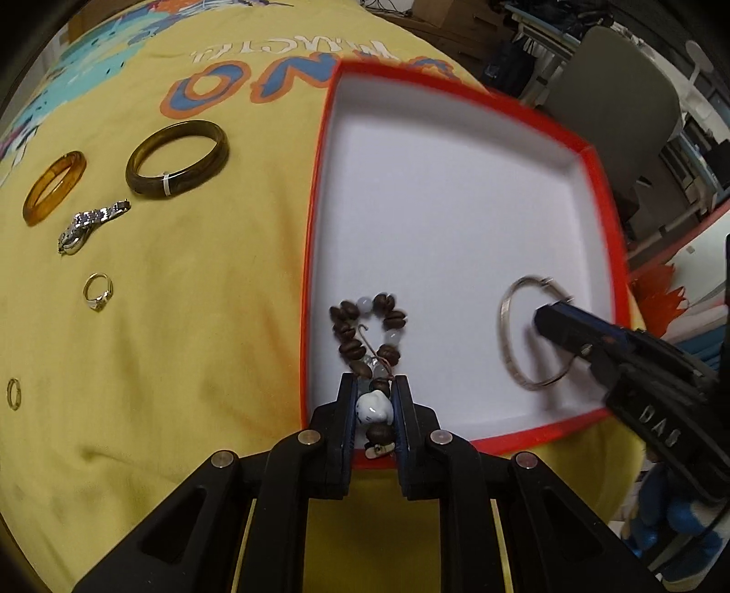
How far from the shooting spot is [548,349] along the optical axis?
6.13 inches

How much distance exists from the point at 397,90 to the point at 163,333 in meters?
0.200

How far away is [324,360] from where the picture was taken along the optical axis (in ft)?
0.398

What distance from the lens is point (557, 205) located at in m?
0.186

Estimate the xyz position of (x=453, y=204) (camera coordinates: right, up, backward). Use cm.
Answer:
(5.2, 6.7, -16.2)

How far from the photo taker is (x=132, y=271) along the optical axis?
105 mm

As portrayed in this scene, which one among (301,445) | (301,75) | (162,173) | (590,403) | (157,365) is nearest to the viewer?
(301,445)

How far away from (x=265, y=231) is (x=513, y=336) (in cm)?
15.1

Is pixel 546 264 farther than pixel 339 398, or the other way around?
pixel 546 264

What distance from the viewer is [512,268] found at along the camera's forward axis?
0.535 ft

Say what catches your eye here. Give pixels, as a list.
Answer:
- gold ring [98,292]
- silver watch-like chain [89,224]
- dark green bangle [178,160]
- brown bead bracelet [351,329]
- red-rimmed tray [315,192]
- amber bangle [54,187]

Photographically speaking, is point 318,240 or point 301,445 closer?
point 301,445

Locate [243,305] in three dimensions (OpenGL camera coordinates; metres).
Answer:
(-0.058, 0.003, -0.118)

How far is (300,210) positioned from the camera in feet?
0.467

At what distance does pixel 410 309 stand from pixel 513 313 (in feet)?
0.229

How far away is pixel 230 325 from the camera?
114 millimetres

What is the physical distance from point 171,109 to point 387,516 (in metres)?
0.320

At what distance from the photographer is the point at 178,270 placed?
0.114m
